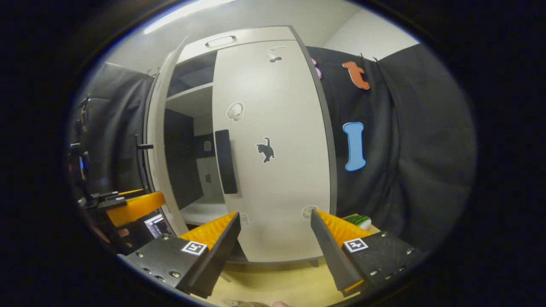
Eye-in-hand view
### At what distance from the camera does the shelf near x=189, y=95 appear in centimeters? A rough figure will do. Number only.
34

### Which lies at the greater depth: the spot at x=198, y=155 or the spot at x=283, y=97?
spot at x=198, y=155

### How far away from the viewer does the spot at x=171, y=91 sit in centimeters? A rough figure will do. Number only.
34

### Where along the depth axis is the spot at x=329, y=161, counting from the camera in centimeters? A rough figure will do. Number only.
28

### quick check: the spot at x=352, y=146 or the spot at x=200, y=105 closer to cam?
spot at x=200, y=105

